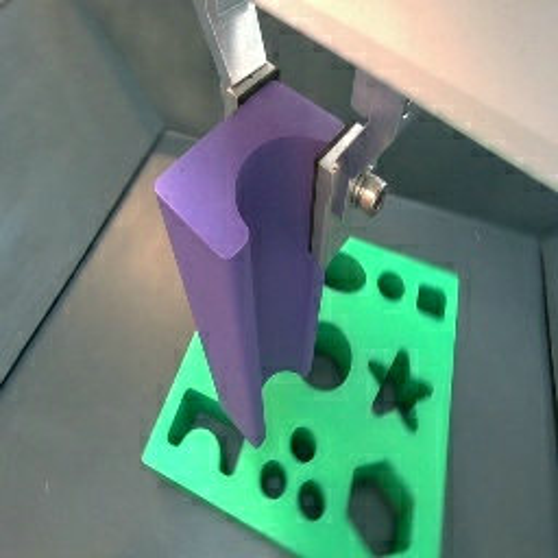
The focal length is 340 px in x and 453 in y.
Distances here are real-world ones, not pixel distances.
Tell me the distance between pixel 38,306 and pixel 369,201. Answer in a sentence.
Measured point to point, pixel 38,306 and pixel 369,201 are 405 millimeters apart.

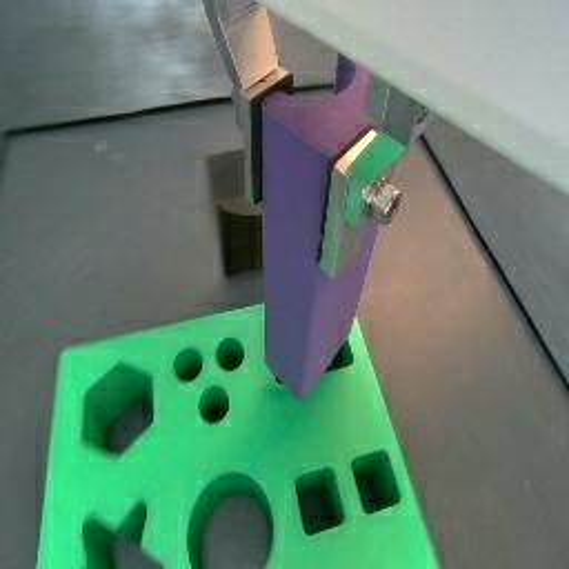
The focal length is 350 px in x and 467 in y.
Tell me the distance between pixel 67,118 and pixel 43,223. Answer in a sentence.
Measured point to point, pixel 67,118 and pixel 43,223 are 143 millimeters apart.

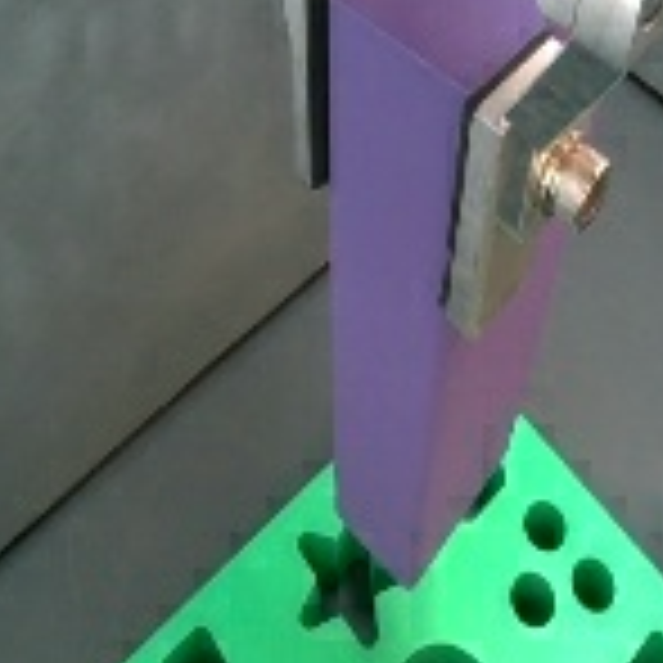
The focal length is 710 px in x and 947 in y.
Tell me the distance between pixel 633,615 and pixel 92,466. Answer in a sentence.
Measured point to point, pixel 633,615 and pixel 92,466 are 310 millimeters apart.

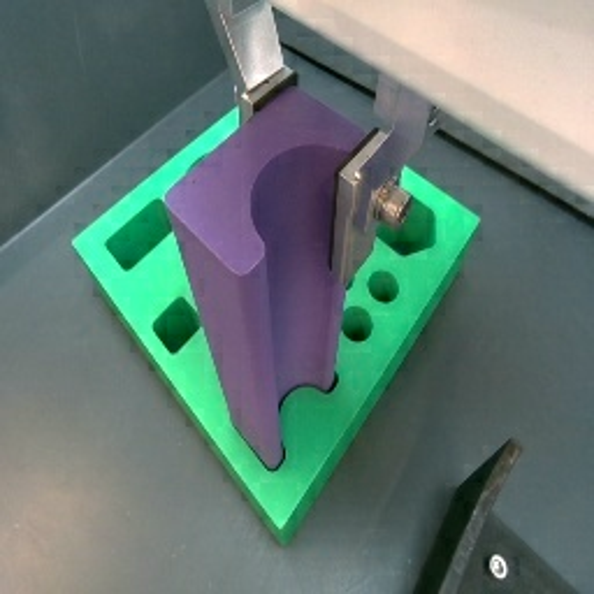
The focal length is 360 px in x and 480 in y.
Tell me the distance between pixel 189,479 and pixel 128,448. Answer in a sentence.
Measured point to point, pixel 189,479 and pixel 128,448 are 49 millimeters apart.

